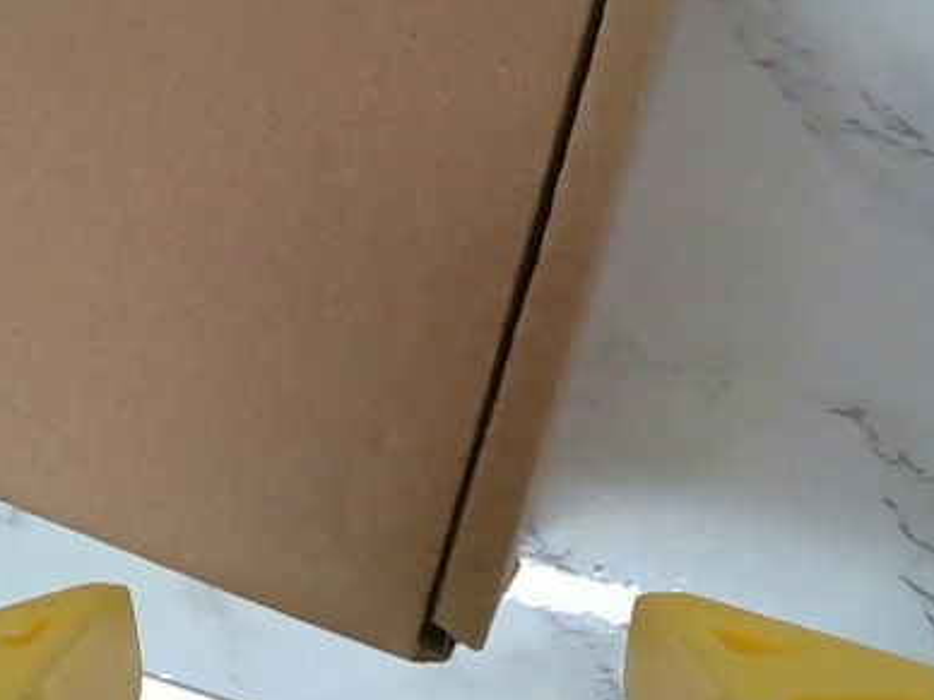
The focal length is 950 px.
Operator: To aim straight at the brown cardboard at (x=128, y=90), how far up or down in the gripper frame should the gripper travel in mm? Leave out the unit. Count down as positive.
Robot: -38
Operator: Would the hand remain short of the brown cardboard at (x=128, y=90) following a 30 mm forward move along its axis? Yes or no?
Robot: Yes.
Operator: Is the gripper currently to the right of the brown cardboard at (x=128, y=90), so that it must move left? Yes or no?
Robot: Yes.
